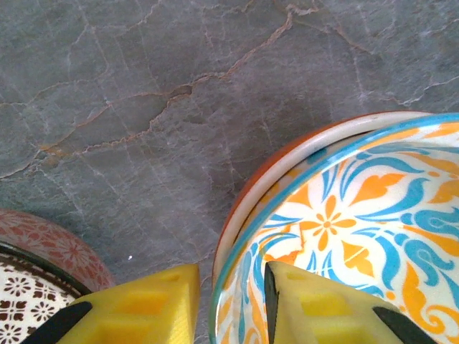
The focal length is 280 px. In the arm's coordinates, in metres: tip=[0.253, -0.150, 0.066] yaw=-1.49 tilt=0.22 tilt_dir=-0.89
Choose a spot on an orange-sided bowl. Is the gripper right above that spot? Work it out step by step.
Orange-sided bowl: at (287, 153)
Spot straight below the gripper: (229, 276)
Offset right in the picture: about 0.018 m
Offset up in the picture: about 0.043 m
Picture right, in the arm's axes = (cos(yaw), sin(yaw)) = (cos(-1.49), sin(-1.49)) = (0.081, -0.997)
Picture up, in the arm's axes = (-sin(yaw), cos(yaw)) = (0.997, 0.081)
Move = offset right * picture right + offset up * picture up = 0.018 * (0.081, -0.997) + 0.043 * (0.997, 0.081) = (0.044, -0.014) m
Goal = tip + move = (0.253, -0.150) + (0.044, -0.014) = (0.297, -0.164) m
Distance to move = sqrt(0.044^2 + (-0.014)^2) = 0.046 m
Lined up (within 0.02 m)? 0.046 >= 0.02, so no
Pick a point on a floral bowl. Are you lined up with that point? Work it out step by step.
Floral bowl: at (344, 229)
Spot straight below the gripper: (229, 276)
Offset right in the picture: about 0.059 m
Offset up in the picture: about -0.005 m (measured in the arm's xy plane; from this camera angle, the point appears above the landing spot)
Picture right, in the arm's axes = (cos(yaw), sin(yaw)) = (cos(-1.49), sin(-1.49)) = (0.081, -0.997)
Picture up, in the arm's axes = (-sin(yaw), cos(yaw)) = (0.997, 0.081)
Move = offset right * picture right + offset up * picture up = 0.059 * (0.081, -0.997) + (-0.005) * (0.997, 0.081) = (0.000, -0.059) m
Goal = tip + move = (0.253, -0.150) + (0.000, -0.059) = (0.253, -0.209) m
Distance to move = sqrt(0.000^2 + (-0.059)^2) = 0.059 m
Lined up (within 0.02 m)? 0.059 >= 0.02, so no
